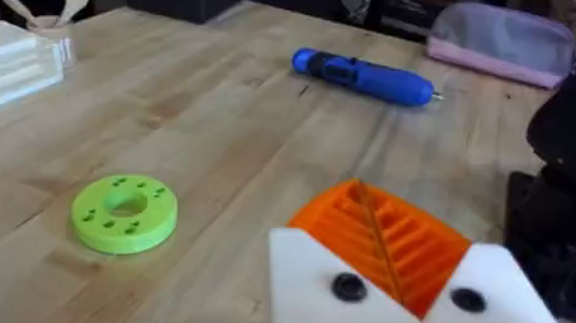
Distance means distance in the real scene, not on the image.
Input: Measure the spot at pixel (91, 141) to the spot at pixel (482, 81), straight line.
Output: Somewhere around 621 millimeters.
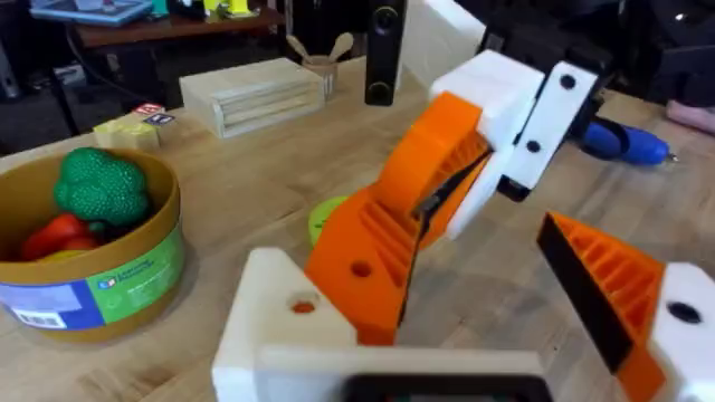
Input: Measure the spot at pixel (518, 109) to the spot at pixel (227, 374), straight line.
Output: Somewhere around 161 millimeters.
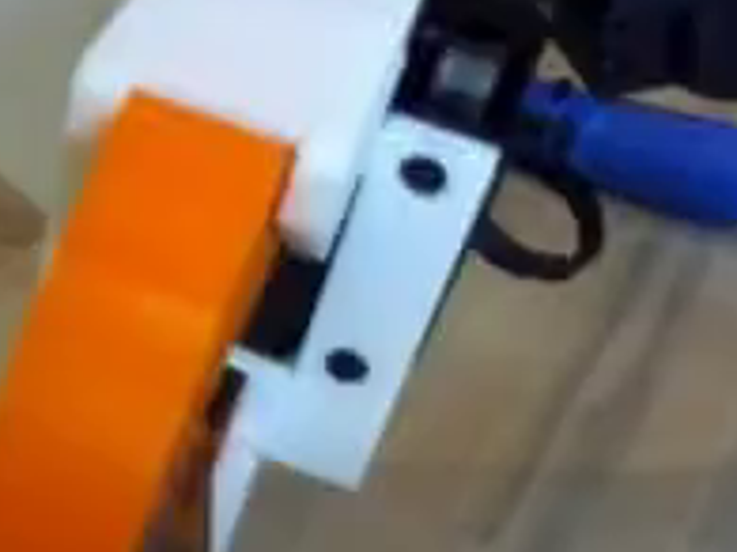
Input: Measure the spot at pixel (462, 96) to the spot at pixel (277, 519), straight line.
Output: Somewhere around 250 millimeters.
